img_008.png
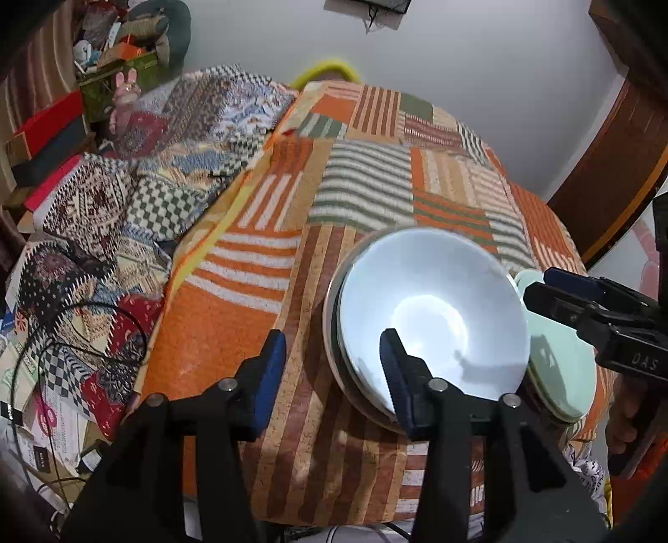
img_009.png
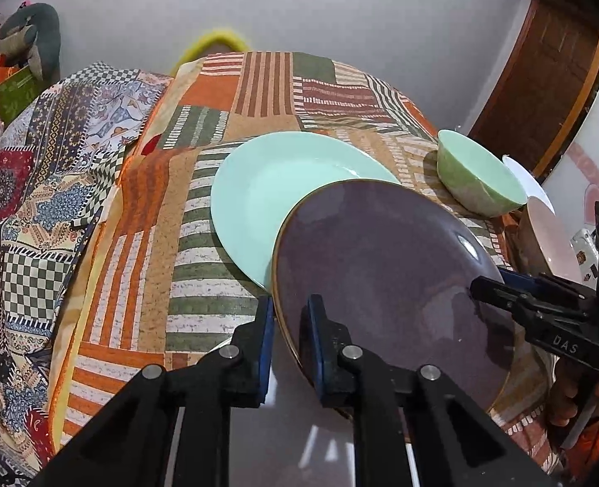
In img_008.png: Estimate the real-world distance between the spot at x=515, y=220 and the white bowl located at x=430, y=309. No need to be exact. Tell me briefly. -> I'd say 28cm.
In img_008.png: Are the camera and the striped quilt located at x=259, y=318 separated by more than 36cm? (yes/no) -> no
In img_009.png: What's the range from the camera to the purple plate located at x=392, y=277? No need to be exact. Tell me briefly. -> It's about 17cm away.
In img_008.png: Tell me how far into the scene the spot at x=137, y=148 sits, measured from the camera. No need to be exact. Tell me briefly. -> Maybe 49cm.
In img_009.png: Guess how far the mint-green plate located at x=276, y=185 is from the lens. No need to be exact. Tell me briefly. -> Its depth is about 22cm.
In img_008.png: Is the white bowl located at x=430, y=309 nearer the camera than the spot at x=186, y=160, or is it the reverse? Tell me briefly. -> Looks like the white bowl located at x=430, y=309.
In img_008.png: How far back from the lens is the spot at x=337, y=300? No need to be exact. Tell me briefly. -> Its depth is about 15cm.
